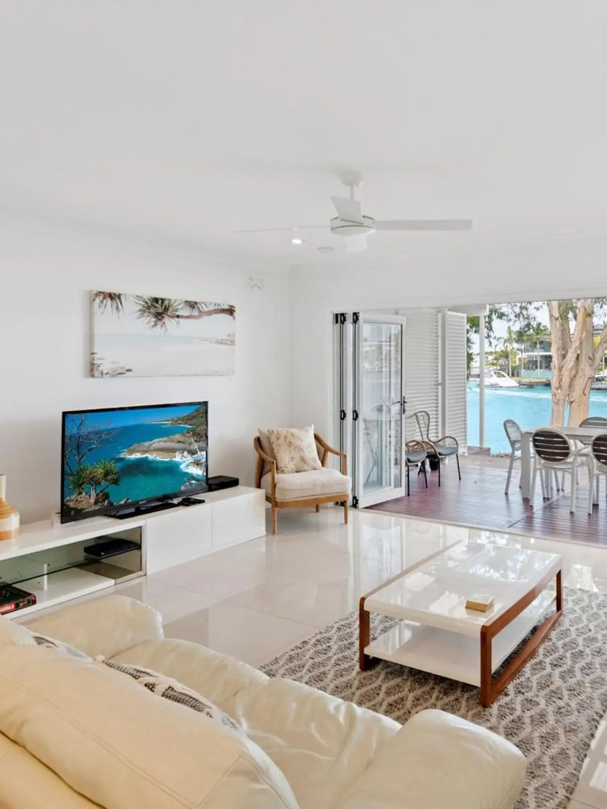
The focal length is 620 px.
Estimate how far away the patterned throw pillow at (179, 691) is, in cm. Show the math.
Endpoints: (102, 659), (241, 729)
Actual span: about 33.0 cm
Apparent span = sqrt((241 - 102)^2 + (729 - 659)^2) = 156 px
Distance = focal length * actual span / apparent span = 620 * 33.0 / 156 = 131.2 cm
